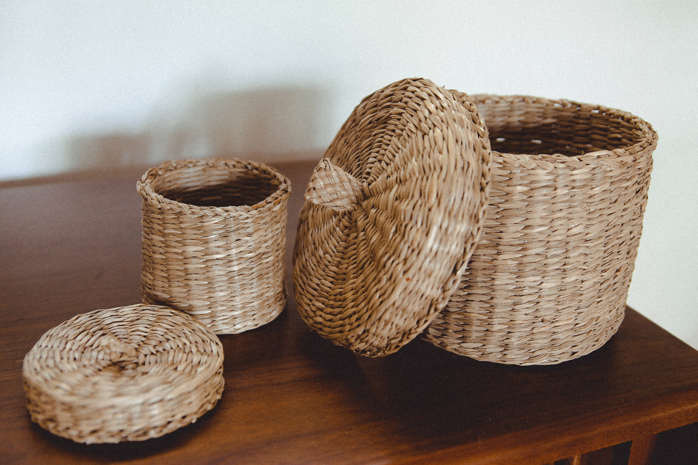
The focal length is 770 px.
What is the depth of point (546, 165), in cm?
47.7
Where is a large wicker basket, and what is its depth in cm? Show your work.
Position in the image: (550, 232)
Edge pixels: (511, 362), (591, 106)
Apparent span = √((591 − 511)² + (362 − 106)²) = 268 px
Real span ≈ 18.0 cm
Depth = focal length × real span ÷ apparent span = 770 × 18.0 ÷ 268 = 51.7 cm
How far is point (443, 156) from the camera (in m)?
0.473
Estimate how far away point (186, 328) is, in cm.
51.5
